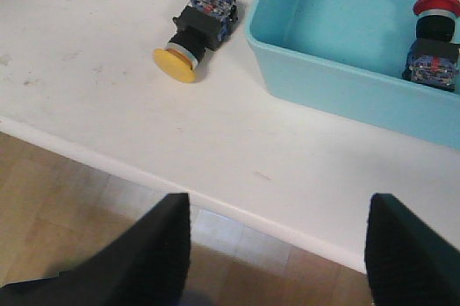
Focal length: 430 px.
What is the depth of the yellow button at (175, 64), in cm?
33.1
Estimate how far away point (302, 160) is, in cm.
34.4
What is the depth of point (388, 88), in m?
0.262
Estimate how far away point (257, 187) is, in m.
0.337
